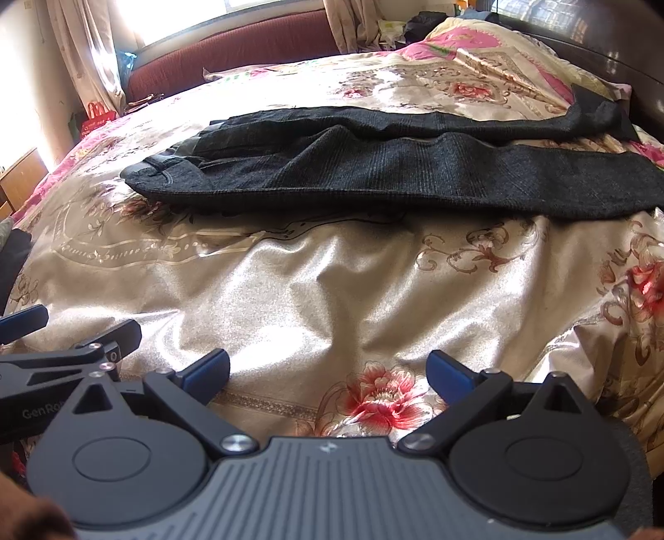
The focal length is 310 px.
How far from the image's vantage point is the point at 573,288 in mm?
188

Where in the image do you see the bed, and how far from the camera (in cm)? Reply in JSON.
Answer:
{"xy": [316, 283], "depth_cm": 20.7}

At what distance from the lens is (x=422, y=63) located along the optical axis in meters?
0.682

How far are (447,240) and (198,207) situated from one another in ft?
0.795

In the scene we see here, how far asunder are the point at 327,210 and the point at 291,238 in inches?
1.61

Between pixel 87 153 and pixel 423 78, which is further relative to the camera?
pixel 87 153

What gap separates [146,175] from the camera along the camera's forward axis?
0.347 m

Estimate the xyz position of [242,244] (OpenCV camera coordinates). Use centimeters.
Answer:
(-7.2, -2.8, 25.7)

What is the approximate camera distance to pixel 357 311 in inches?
8.06

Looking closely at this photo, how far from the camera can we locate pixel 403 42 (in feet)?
4.467

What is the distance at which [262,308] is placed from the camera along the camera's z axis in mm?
201

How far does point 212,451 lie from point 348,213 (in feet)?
0.752

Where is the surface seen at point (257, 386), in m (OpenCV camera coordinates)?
(-0.038, 0.060, 0.160)

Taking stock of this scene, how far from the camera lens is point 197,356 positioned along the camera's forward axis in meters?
0.177

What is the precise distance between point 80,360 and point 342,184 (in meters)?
0.272

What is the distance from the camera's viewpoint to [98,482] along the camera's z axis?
1.36 inches

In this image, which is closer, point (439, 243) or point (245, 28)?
point (439, 243)

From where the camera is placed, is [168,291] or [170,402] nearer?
[170,402]
